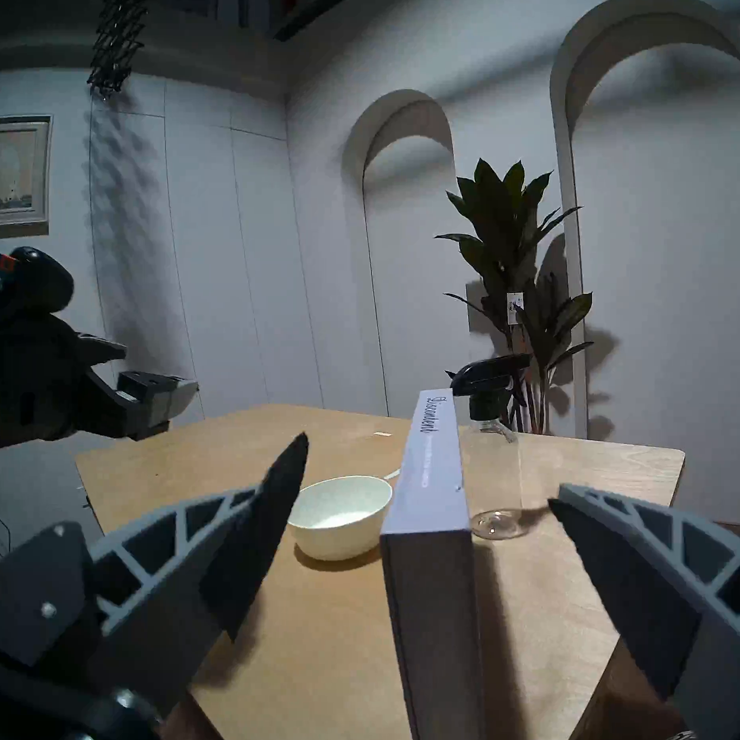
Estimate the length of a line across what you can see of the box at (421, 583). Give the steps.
Actual size: about 3.1 cm
Opposite edges: (385, 586), (474, 579)
Size in the image = sqrt((474 - 385)^2 + (586 - 579)^2) = 89 px
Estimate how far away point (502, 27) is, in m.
1.471
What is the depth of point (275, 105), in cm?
228.4
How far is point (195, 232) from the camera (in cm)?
195.1
